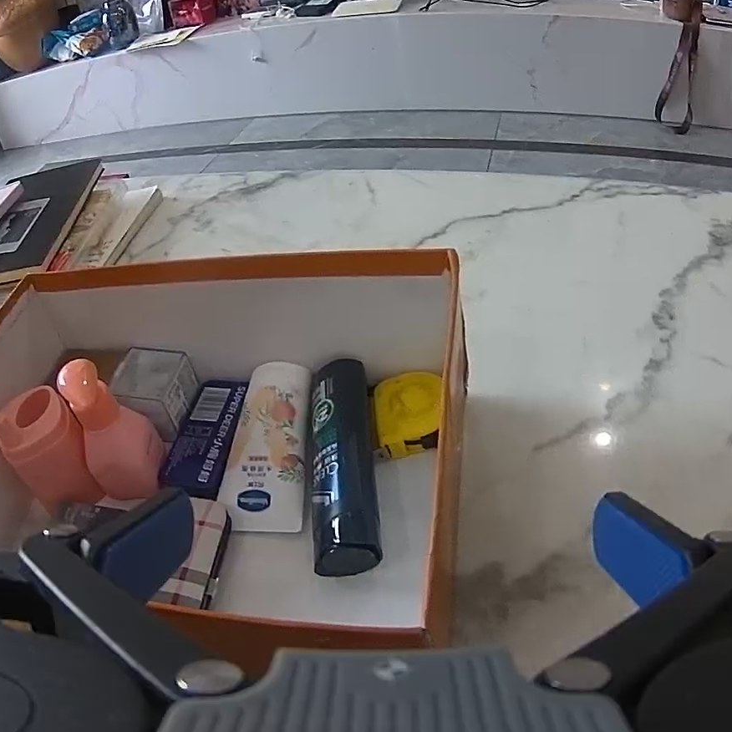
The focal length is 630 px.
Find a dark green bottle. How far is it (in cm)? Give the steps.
Location: (342, 462)
Opposite edges: (310, 469), (375, 465)
Apparent span = √((375 - 310)² + (469 - 465)²) = 65 px
True span ≈ 3.6 cm
Depth = focal length × true span / apparent span = 630 × 3.6 / 65 = 34.9 cm
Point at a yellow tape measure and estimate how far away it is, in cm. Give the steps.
Location: (407, 412)
Opposite edges: (407, 371), (407, 455)
Apparent span = 455 - 371 = 84 px
True span ≈ 5.4 cm
Depth = focal length × true span / apparent span = 630 × 5.4 / 84 = 40.5 cm
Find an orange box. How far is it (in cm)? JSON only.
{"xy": [240, 267], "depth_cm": 35.4}
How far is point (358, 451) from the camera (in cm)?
34.8
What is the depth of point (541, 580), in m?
0.311
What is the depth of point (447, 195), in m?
0.601
